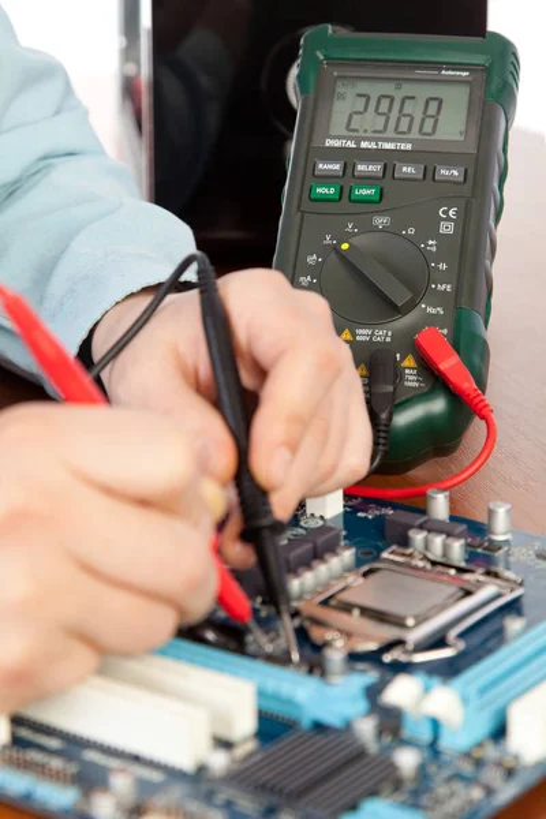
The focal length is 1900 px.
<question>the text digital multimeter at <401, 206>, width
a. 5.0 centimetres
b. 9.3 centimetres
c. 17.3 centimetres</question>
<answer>b. 9.3 centimetres</answer>
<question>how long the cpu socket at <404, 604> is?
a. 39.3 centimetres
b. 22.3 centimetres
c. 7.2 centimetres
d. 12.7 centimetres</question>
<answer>c. 7.2 centimetres</answer>
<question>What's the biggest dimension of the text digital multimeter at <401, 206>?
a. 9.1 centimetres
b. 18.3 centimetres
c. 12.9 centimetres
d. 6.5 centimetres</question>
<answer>b. 18.3 centimetres</answer>
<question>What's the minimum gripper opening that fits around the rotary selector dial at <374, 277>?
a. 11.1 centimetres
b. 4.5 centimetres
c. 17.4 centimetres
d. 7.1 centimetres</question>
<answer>b. 4.5 centimetres</answer>
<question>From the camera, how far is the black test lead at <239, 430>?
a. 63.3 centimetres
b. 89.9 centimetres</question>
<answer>a. 63.3 centimetres</answer>
